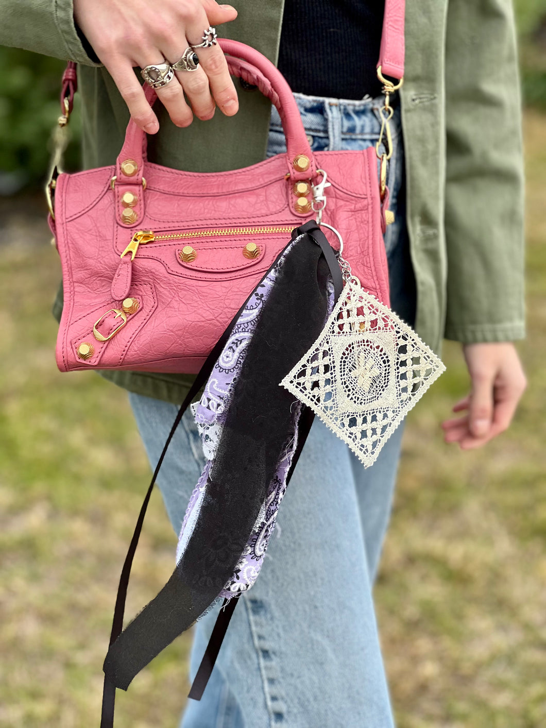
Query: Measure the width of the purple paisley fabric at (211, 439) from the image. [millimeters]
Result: 67 mm
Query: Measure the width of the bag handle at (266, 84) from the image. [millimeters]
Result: 129 mm
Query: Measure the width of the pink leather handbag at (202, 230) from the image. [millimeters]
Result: 218 mm
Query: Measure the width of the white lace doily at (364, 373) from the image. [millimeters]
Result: 119 mm
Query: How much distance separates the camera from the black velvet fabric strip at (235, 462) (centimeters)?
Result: 77.0 cm
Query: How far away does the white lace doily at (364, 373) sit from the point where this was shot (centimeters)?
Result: 76.8 cm
